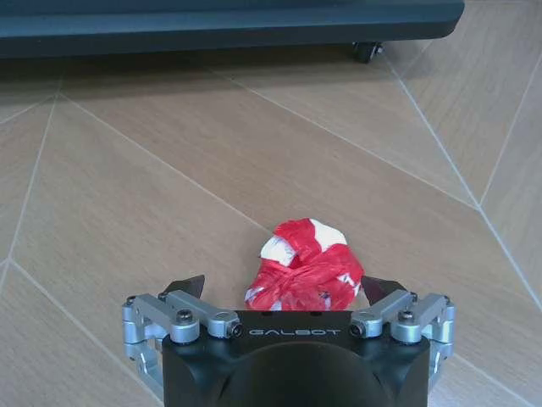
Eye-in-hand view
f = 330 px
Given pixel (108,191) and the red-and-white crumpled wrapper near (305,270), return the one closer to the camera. red-and-white crumpled wrapper near (305,270)
